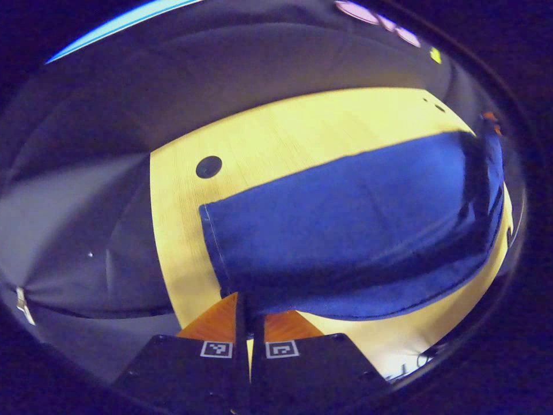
Question: Could you estimate how far the point at [170, 142] is from the camera?
Answer: 38.2 centimetres

Question: I need to know: is the point at [154, 104] over 10 centimetres from the camera? Yes or no?
Answer: yes

Question: How far away from the viewer does the point at [147, 93] sit?
Answer: 19.9 centimetres

Question: need distance the point at [158, 153] to the point at [203, 86]
Answer: 22.4 centimetres

Question: Depth of the point at [203, 86] from the viewer?
Answer: 26.1 centimetres

Question: Is the camera closer to the point at [222, 82] than to the point at [158, 153]? Yes or no?
Answer: yes

